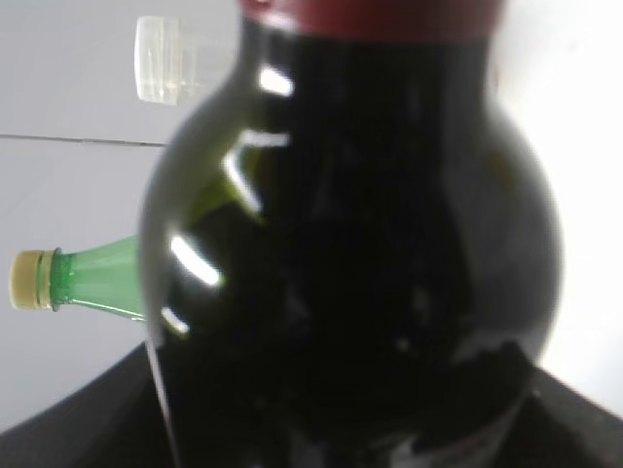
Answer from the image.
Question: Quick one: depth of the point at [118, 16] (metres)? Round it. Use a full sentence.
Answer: The camera sees the point at [118, 16] at a depth of 0.39 m.

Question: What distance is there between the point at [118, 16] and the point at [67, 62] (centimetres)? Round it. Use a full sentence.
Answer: Taking depth into account, the point at [118, 16] and the point at [67, 62] are 6 cm apart.

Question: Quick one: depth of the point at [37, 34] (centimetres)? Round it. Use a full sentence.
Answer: The point at [37, 34] sits 38 cm from the camera.

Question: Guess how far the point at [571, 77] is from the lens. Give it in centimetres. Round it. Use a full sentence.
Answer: From where the picture was taken, the point at [571, 77] is about 20 cm away.

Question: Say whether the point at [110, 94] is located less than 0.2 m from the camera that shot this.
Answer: no

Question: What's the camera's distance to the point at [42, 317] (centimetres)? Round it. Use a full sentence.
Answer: The distance from the camera to the point at [42, 317] is 47 cm.

